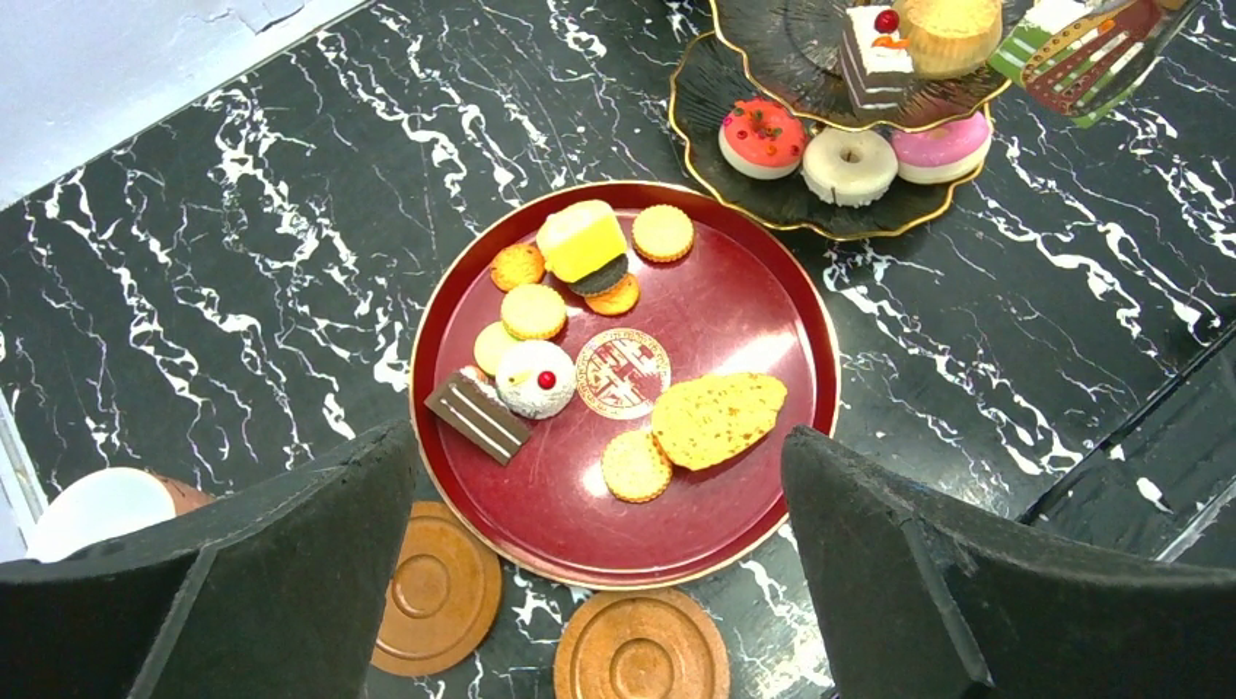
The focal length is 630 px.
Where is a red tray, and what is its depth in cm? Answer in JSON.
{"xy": [729, 291], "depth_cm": 48.1}
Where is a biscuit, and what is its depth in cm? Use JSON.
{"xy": [532, 310], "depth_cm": 46.6}
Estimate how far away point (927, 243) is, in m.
0.491
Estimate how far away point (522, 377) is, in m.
0.423
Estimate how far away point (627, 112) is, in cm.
55.0
